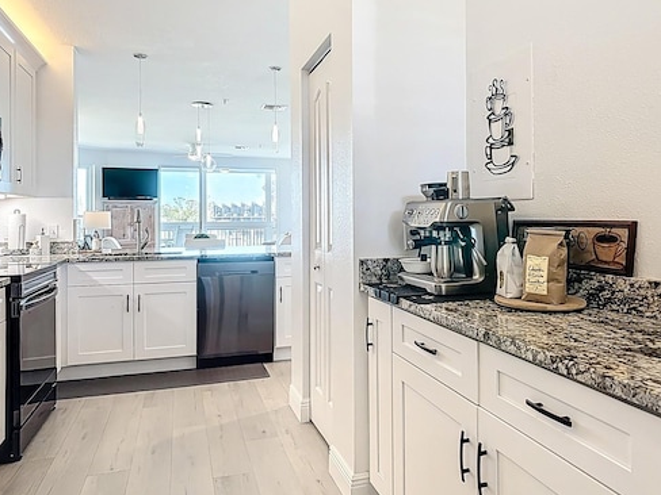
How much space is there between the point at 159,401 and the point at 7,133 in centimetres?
209

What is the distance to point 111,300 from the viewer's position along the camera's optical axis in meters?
3.95

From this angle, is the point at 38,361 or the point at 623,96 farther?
the point at 38,361

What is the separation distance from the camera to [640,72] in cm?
144

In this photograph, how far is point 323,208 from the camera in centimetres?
266

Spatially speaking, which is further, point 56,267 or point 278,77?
point 278,77

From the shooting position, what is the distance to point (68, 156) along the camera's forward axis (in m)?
4.37

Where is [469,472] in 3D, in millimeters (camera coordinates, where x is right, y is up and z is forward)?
(358, -578, 1361)

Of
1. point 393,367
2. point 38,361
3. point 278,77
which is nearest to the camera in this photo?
point 393,367

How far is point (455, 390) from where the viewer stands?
1433 mm

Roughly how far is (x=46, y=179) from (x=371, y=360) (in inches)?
141

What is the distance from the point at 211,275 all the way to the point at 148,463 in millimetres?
1782

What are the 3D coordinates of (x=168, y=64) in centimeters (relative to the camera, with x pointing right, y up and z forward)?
(-146, 167, 466)

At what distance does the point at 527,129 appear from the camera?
6.25 ft

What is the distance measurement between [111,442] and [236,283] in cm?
161

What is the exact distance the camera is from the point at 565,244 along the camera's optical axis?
1.54 meters

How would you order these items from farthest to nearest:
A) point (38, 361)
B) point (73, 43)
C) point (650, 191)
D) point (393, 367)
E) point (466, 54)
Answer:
1. point (73, 43)
2. point (38, 361)
3. point (466, 54)
4. point (393, 367)
5. point (650, 191)

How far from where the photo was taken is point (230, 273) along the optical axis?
419cm

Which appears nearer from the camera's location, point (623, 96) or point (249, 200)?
point (623, 96)

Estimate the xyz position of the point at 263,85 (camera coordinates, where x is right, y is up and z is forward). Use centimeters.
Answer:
(-71, 171, 541)

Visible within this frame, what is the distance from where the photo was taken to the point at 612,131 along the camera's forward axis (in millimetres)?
1539

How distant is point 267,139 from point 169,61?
4.20 metres

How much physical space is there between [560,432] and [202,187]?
1019 cm
